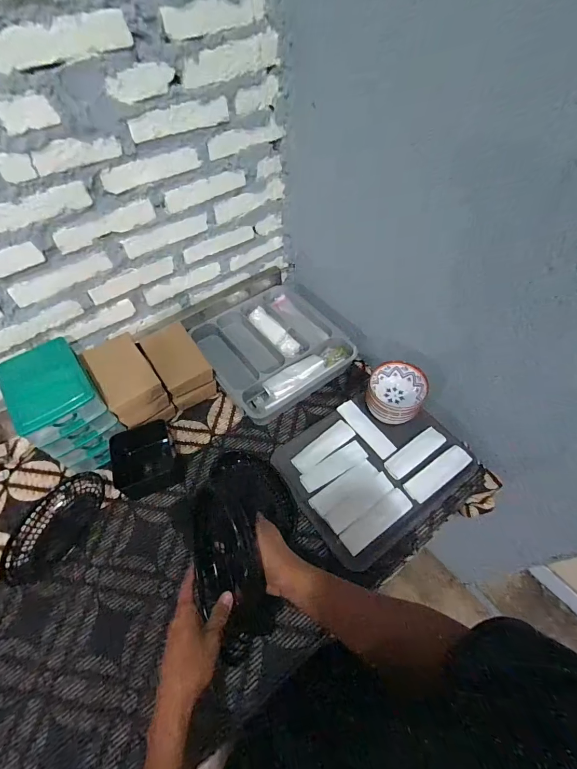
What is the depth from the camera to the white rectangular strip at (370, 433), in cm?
77.6
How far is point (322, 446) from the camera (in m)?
0.746
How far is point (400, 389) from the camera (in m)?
0.716
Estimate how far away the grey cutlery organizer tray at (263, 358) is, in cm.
90.1
